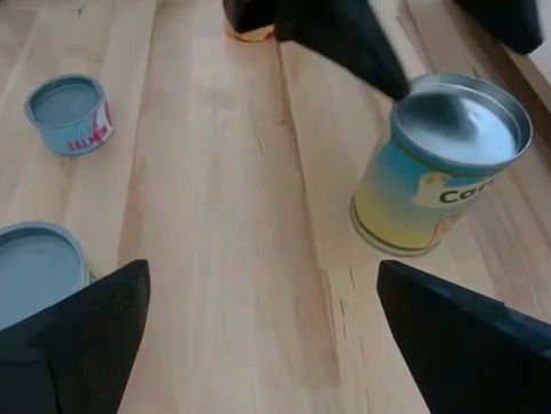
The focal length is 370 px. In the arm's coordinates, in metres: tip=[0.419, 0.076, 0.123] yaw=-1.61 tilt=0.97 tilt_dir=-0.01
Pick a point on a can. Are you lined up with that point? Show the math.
Can: at (460, 128)
Where the gripper would land, going straight down: (262, 371)
Error right in the image ≈ 0.103 m
Error up in the image ≈ 0.096 m
Image right, in the arm's axes = (cos(yaw), sin(yaw)) = (cos(-1.61), sin(-1.61)) = (-0.039, -0.999)
Image up, in the arm's axes = (-sin(yaw), cos(yaw)) = (0.999, -0.039)
Move = error right · image right + error up · image up = 0.103 · (-0.039, -0.999) + 0.096 · (0.999, -0.039) = (0.092, -0.107) m
Goal = tip + move = (0.419, 0.076) + (0.092, -0.107) = (0.511, -0.031) m
Length of the move = √(0.092² + (-0.107)²) = 0.141 m
Lined up (within 0.02 m)? 0.141 ≥ 0.02, so no
